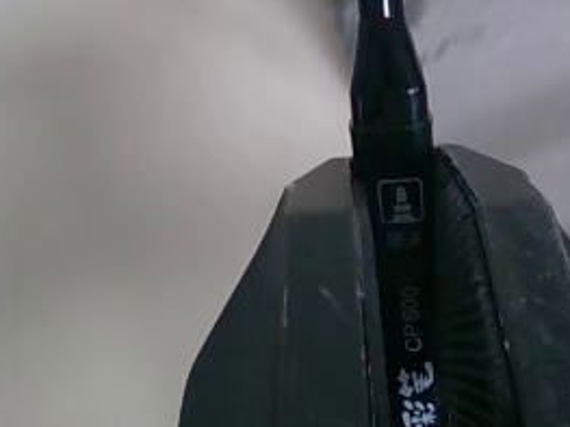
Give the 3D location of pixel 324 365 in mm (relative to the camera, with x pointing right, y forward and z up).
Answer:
(3, 65, -11)

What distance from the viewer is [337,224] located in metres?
0.083

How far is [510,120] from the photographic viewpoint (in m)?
0.217

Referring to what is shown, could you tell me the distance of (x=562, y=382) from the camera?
6.3 centimetres

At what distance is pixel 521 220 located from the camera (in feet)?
0.264

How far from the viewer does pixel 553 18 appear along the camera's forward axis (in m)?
0.222

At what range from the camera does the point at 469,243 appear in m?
0.077

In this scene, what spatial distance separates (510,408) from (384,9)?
5.0 cm

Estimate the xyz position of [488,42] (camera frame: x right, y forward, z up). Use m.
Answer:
(0.054, 0.222, 0.046)

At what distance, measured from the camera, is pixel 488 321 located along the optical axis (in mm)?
68

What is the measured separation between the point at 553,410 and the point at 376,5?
52 mm

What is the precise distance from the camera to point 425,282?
8.7 cm

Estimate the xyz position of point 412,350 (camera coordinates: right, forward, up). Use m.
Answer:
(0.012, 0.085, -0.013)

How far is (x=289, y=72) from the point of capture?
223 mm
